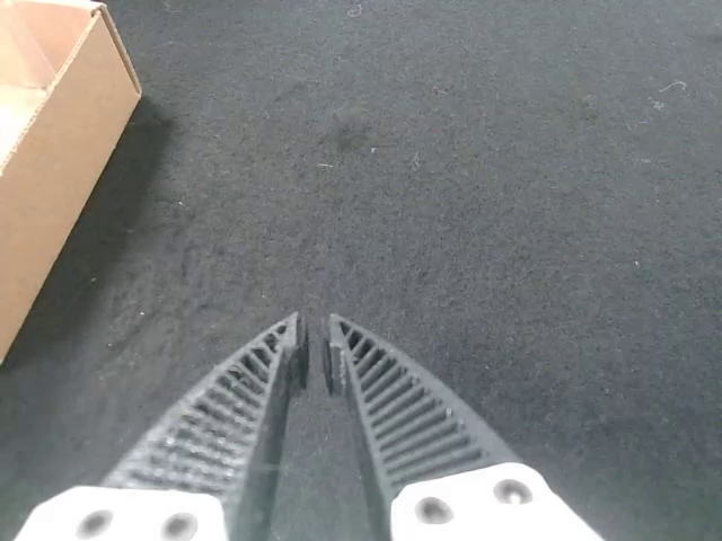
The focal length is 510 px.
What's the distance between the spot at pixel (289, 81) and the spot at pixel (210, 418)? Give it in centimetres. No need to be exact. Just the number.
Answer:
22
how far away is the spot at pixel (225, 371) from the camera in this shot
Give it in centimetres. No need to be exact. Just the number.
Answer:
11
Which of these is closer to the viewer: the spot at pixel (86, 225) or the spot at pixel (289, 81)?
Answer:
spot at pixel (86, 225)
